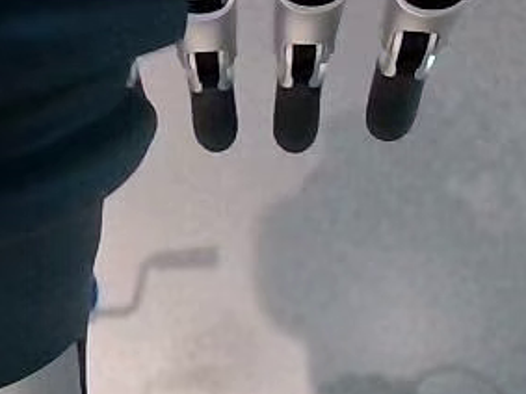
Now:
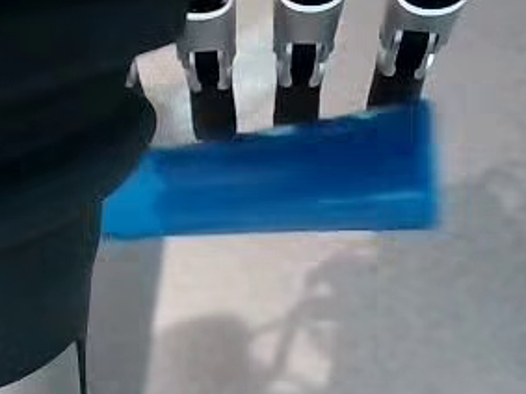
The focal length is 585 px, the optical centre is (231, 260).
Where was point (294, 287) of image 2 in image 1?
[130, 259]
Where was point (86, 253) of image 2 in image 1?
on the gripper
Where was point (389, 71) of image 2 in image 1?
on the gripper
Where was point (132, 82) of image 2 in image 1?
on the gripper
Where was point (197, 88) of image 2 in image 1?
on the gripper
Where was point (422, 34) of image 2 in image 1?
on the gripper
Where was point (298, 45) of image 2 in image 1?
on the gripper
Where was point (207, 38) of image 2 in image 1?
on the gripper
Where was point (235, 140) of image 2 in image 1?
on the gripper
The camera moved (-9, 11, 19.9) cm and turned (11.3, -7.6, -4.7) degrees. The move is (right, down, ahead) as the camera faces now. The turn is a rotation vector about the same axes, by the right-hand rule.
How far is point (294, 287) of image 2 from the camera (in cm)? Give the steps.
In image 1: (130, 259)
Lens distortion: small
Without the rotation = (130, 259) rotated by (-11.3, 7.6, 4.7) degrees = (203, 370)
Parallax in x = 203 - 294 = -91 px
Pixels from centre = 203 - 231 = -28 px
Depth = (focal length * move right - pixels from centre * move ahead) / parallax = (585 * (-9) - (-28) * 19.9) / (-91) = (-5265 - (-557.2)) / (-91) = -4707.8 / (-91) = 51.7 cm
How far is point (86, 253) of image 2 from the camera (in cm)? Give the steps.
In image 1: it moves with the camera, so can't triangulate
Depth by eye ≈ 9.4 cm
